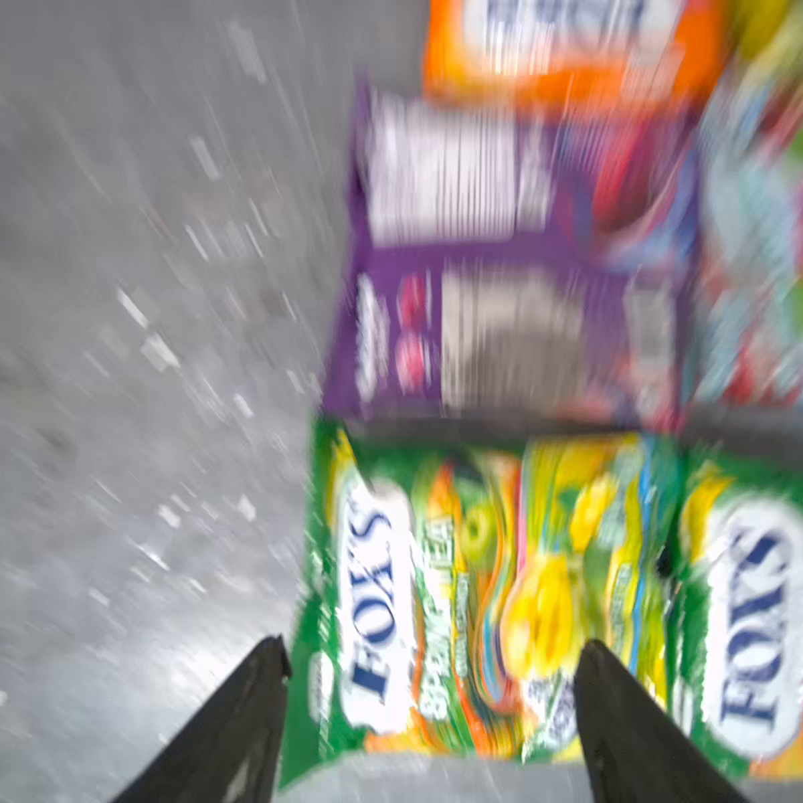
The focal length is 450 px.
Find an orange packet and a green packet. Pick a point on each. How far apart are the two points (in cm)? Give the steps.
Orange packet: at (547, 54), depth ≈ 19.0 cm
Green packet: at (484, 556), depth ≈ 17.1 cm
Offset in the image plane ≈ 19.5 cm
Depth offset = 19.0 - 17.1 = 1.9 cm
Total distance = √(offset in the image plane² + depth offset²) = √(19.5² + 1.9²) = 19.6 cm
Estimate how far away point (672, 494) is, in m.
0.19
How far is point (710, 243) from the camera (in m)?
0.19
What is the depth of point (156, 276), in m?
0.21
